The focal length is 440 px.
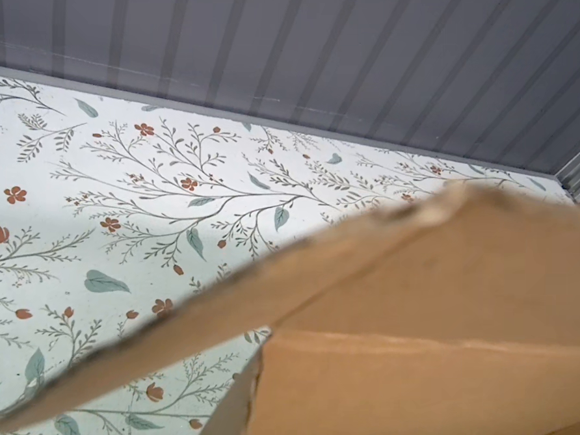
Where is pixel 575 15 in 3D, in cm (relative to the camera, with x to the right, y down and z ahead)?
(31.2, -20.8, 58.7)

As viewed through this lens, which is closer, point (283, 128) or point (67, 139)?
point (67, 139)

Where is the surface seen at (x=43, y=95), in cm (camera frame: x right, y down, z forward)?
(-23.3, -10.7, 38.9)

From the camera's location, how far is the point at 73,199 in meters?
0.327

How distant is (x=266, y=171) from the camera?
457mm

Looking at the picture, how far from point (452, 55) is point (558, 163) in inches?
12.32

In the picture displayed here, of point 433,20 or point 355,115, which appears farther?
point 355,115

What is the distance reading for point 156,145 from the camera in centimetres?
41.2

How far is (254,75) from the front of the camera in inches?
20.41

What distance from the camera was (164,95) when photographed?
50.0cm

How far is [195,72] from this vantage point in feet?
1.619

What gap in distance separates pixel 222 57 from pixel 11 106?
22.4 centimetres

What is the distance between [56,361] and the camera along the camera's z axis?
24.0 centimetres

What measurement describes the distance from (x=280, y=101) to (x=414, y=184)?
0.183m

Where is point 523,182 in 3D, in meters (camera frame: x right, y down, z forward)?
(0.311, -0.040, 0.680)

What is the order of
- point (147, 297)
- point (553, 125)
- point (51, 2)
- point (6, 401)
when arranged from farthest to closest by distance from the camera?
1. point (553, 125)
2. point (51, 2)
3. point (147, 297)
4. point (6, 401)

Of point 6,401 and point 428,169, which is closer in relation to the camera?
point 6,401

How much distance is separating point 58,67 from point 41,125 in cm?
11.1

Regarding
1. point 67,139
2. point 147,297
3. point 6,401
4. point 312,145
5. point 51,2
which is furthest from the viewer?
point 312,145

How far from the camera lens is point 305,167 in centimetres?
49.0

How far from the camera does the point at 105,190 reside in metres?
0.348

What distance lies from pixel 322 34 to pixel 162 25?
172 mm

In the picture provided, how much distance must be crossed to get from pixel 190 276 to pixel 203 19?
0.264 metres
